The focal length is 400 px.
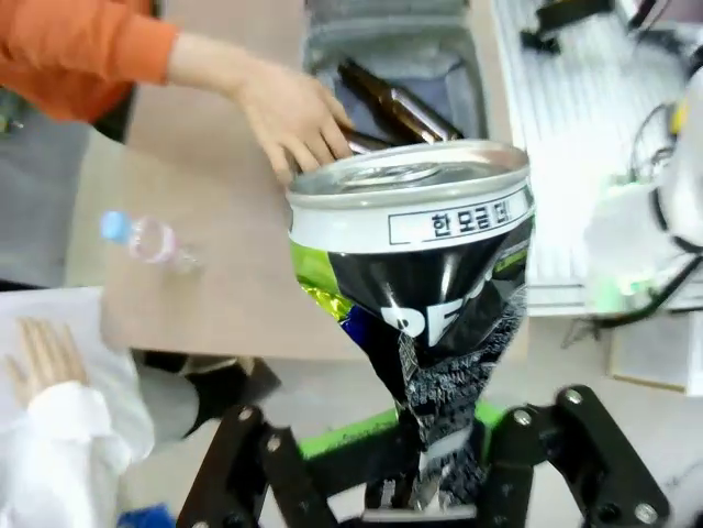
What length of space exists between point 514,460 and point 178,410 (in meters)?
0.739

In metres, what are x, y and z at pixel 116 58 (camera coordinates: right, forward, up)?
(-0.252, 0.333, 0.227)

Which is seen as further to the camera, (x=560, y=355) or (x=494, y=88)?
(x=560, y=355)

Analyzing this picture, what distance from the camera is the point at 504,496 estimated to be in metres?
0.073

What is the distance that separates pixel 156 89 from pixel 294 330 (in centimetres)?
46.6

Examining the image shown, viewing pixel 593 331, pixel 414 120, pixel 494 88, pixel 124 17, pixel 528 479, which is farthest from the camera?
pixel 593 331

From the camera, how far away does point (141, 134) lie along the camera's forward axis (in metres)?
0.559

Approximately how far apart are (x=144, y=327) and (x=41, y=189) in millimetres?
1698

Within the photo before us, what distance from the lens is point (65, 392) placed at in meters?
0.294

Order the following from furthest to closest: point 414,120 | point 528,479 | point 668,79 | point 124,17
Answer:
point 668,79 > point 414,120 > point 124,17 > point 528,479

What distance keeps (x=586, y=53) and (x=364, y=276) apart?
33.47 inches

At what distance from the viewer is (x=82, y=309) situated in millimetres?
499

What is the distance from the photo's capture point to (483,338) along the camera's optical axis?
8.9cm

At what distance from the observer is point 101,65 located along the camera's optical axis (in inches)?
13.03

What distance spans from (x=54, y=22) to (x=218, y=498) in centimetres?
48.9

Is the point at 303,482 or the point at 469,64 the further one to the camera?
the point at 469,64

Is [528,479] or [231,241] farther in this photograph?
[231,241]

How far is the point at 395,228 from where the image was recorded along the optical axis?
0.261 ft

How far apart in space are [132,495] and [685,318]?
2.104 metres

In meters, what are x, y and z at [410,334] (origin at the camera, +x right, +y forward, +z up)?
(0.013, 0.085, -0.014)

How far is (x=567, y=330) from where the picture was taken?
127.3 cm

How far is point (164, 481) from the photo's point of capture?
131.8cm

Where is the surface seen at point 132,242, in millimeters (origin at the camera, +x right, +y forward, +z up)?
(-230, 374, 29)
